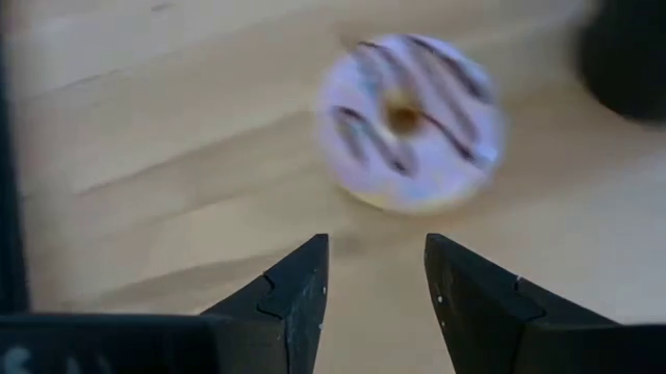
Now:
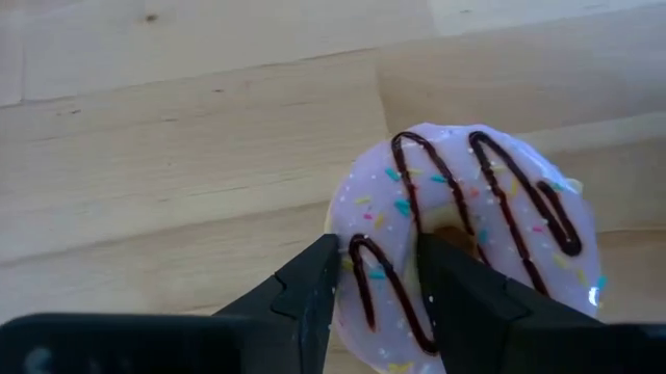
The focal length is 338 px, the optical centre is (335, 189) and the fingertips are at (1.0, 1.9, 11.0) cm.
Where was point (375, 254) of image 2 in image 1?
[356, 118]
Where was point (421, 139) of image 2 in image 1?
[376, 44]
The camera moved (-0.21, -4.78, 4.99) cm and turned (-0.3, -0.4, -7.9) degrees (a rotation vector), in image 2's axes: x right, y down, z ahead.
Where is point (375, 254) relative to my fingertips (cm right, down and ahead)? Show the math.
In image 1: (356, 118)
Lens distortion: small
Corrected for the turn = (356, 118) rotated by (0.3, 0.4, 7.9) degrees = (368, 120)
Disparity in y = 120 - 254 = -134 px
Pixels from centre = 120 - 189 = -69 px
Depth = (focal length × move down - pixels from centre × move ahead) / disparity = (338 × (-4.78) - (-69) × 4.99) / (-134) = (-1615.64 - (-344.31)) / (-134) = -1271.33 / (-134) = 9.5 cm
Right of the camera = (x - centre x) × depth / focal length = (375 - 335) × 9.5 / 338 = 1.1 cm
Down from the camera = (y - centre y) × depth / focal length = (254 - 189) × 9.5 / 338 = 1.8 cm
Offset = (right, down, depth) - fingertips = (1.1, 1.8, 9.5) - (1.0, 1.9, 11.0) = (0.1, -0.1, -1.5) cm
Between the fingers? yes
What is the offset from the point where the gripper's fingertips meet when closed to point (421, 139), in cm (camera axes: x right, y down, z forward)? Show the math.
In image 1: (376, 44)
Lens distortion: small
Corrected for the turn = (376, 44) rotated by (0.3, 0.4, 7.9) degrees = (398, 49)
Disparity in y = 49 - 139 = -90 px
Pixels from centre = 49 - 189 = -140 px
Depth = (focal length × move down - pixels from centre × move ahead) / disparity = (338 × (-4.78) - (-140) × 4.99) / (-90) = (-1615.64 - (-698.6)) / (-90) = -917.04 / (-90) = 10.2 cm
Right of the camera = (x - centre x) × depth / focal length = (421 - 335) × 10.2 / 338 = 2.6 cm
Down from the camera = (y - centre y) × depth / focal length = (139 - 189) × 10.2 / 338 = -1.5 cm
Offset = (right, down, depth) - fingertips = (2.6, -1.5, 10.2) - (1.0, 1.9, 11.0) = (1.6, -3.4, -0.8) cm
Between the fingers? no
